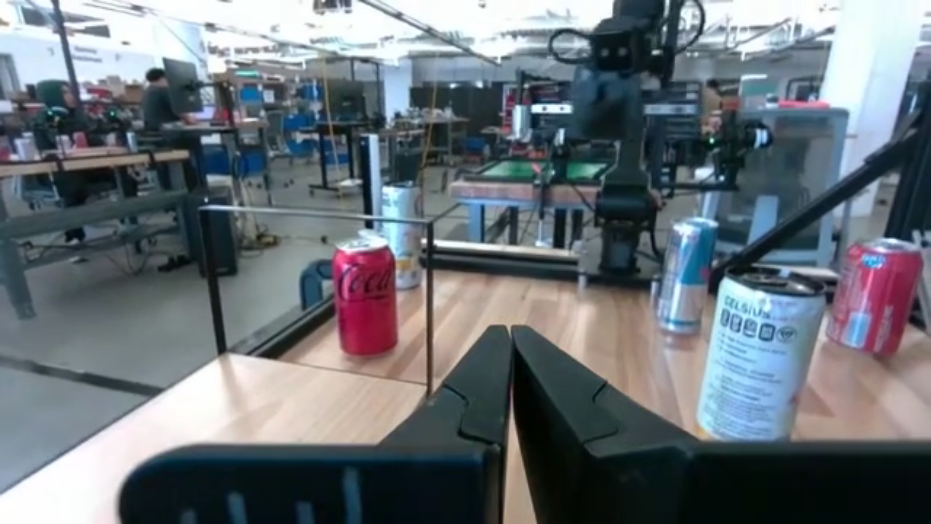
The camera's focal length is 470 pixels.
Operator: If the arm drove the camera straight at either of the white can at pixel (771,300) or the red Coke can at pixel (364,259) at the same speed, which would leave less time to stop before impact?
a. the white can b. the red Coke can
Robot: a. the white can
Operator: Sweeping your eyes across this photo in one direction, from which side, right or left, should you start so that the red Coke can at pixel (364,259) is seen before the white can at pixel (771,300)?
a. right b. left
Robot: b. left
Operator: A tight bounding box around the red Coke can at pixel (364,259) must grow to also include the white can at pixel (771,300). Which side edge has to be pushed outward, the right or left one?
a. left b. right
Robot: b. right
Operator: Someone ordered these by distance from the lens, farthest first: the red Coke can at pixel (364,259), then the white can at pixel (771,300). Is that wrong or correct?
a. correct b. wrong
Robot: a. correct
